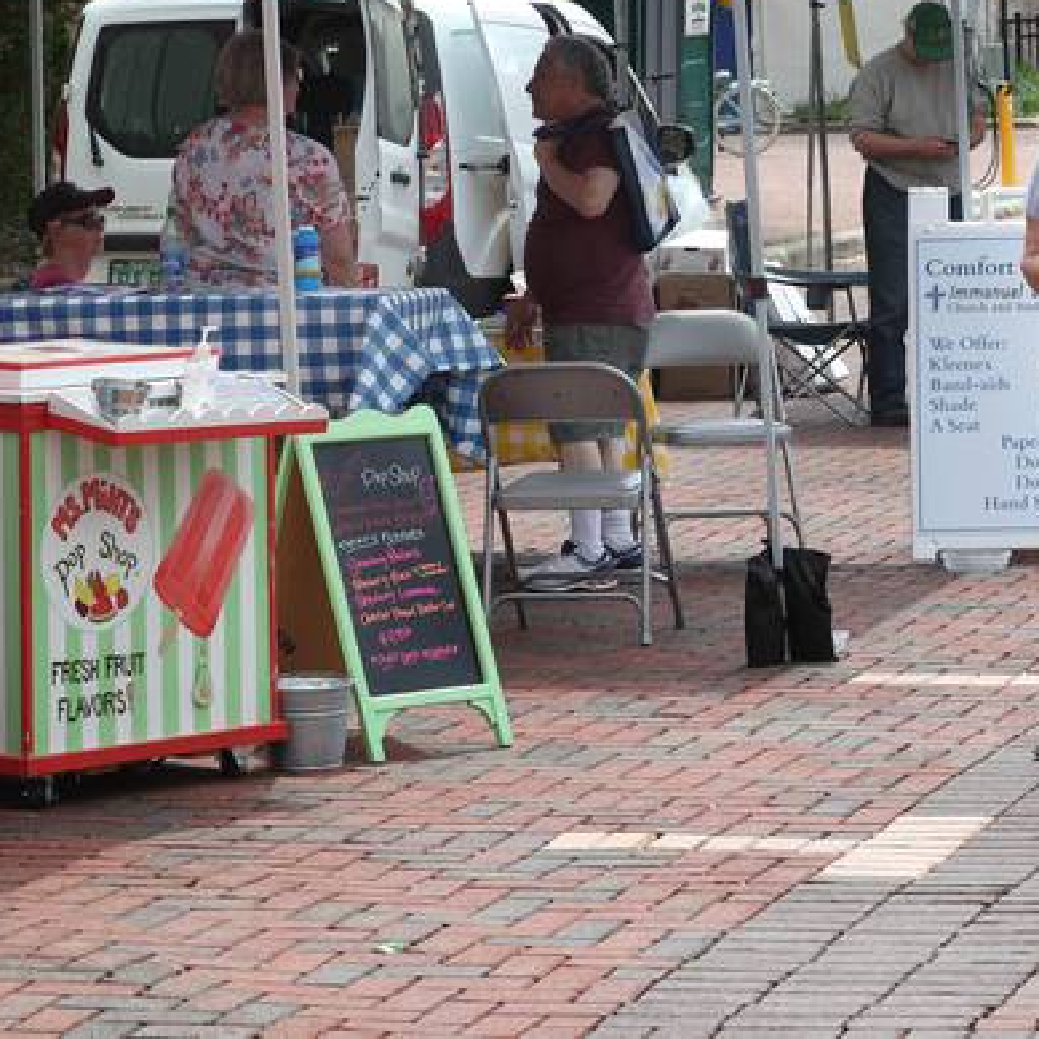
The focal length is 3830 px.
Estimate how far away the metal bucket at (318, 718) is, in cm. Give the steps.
Endpoints: (314, 675), (314, 772)
True span ≈ 23.3 cm
Span in pixels = 772 - 675 = 97 px
Distance from the camera = focal length · true span / span in pixels = 3830 · 23.3 / 97 = 920.0 cm
